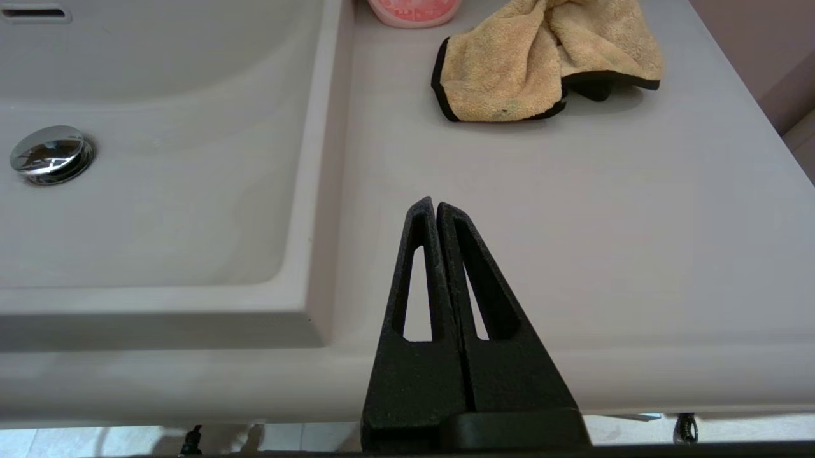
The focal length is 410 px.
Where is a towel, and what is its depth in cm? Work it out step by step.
Position in the image: (541, 60)
Endpoints: (434, 68), (658, 46)
Size in pixels = √((658 − 434)² + (68 − 46)²) = 225 px
Physical size ≈ 18.1 cm
Depth = focal length × physical size ÷ size in pixels = 410 × 18.1 ÷ 225 = 33.0 cm
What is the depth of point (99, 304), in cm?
19.8
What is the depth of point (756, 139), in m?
0.315
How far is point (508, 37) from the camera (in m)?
0.325
